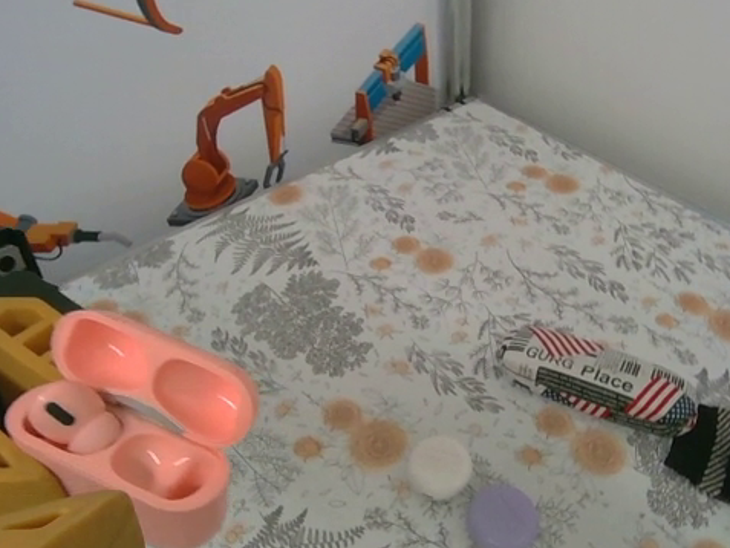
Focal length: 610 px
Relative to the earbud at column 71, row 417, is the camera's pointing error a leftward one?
No.
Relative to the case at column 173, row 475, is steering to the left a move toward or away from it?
Toward.
